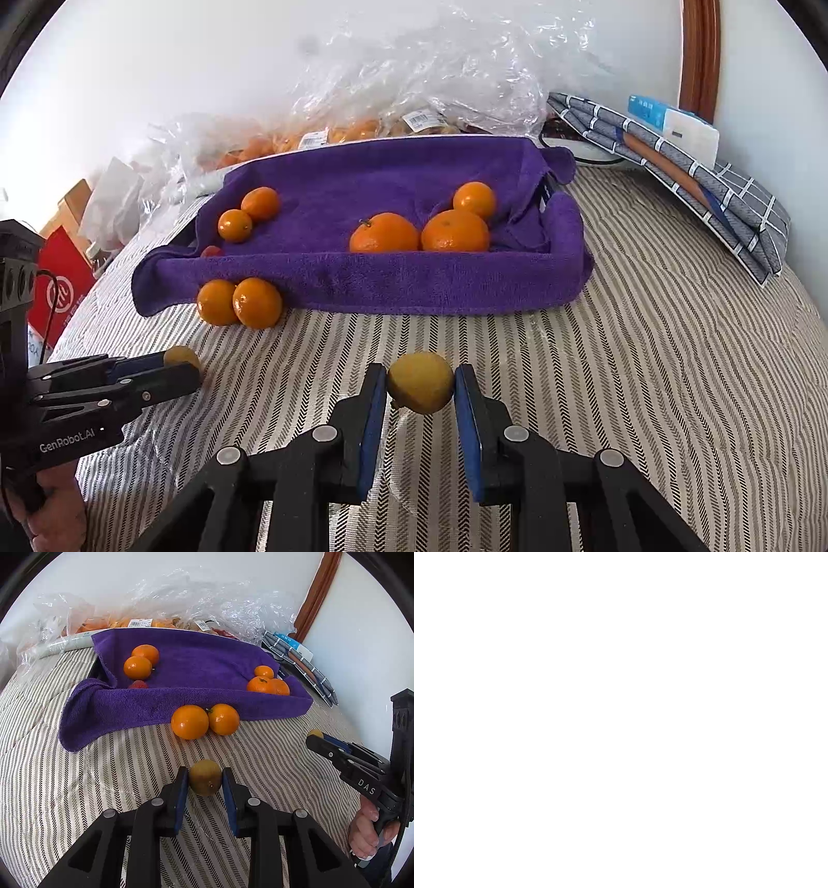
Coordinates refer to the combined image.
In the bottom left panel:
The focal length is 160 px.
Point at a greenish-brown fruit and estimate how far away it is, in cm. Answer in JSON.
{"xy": [205, 781], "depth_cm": 10.9}
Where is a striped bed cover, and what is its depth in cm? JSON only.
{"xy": [103, 771], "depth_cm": 10.8}
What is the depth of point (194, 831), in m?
0.10
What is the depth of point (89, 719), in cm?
11.1
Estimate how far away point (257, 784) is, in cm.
14.1
